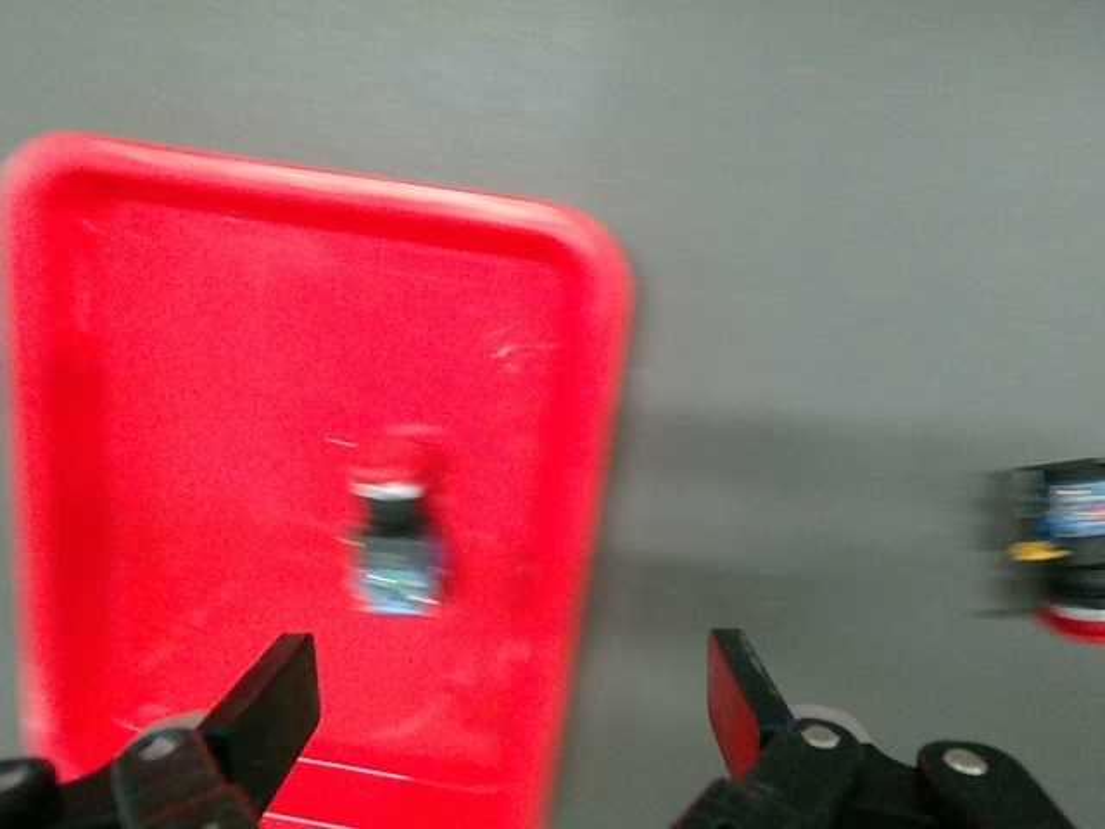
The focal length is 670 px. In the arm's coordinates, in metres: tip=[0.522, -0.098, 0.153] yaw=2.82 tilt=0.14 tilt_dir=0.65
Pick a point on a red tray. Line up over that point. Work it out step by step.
Red tray: at (232, 320)
Spot straight below the gripper: (559, 494)
Offset right in the image: about -0.152 m
Offset up in the image: about 0.081 m
Image right, in the arm's axes = (cos(yaw), sin(yaw)) = (cos(2.82), sin(2.82)) = (-0.949, 0.316)
Image up, in the arm's axes = (-sin(yaw), cos(yaw)) = (-0.316, -0.949)
Move = offset right * image right + offset up * image up = -0.152 * (-0.949, 0.316) + 0.081 * (-0.316, -0.949) = (0.119, -0.125) m
Goal = tip + move = (0.522, -0.098) + (0.119, -0.125) = (0.641, -0.223) m
Distance to move = sqrt(0.119^2 + (-0.125)^2) = 0.173 m
Lined up already (within 0.02 m)? 0.173 >= 0.02, so no
